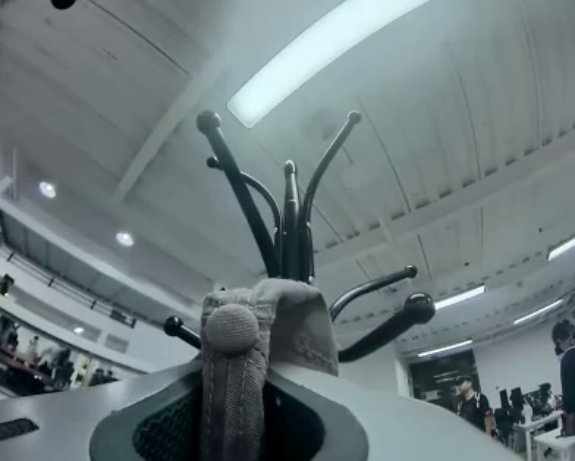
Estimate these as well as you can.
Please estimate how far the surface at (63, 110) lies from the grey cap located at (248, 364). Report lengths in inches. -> 90 inches
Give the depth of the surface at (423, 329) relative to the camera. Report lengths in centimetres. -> 355 centimetres
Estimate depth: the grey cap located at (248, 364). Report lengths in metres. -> 0.08 metres
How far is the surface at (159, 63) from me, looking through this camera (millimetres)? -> 1097 millimetres
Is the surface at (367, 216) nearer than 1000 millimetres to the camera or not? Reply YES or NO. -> NO
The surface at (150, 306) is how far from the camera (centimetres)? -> 122 centimetres
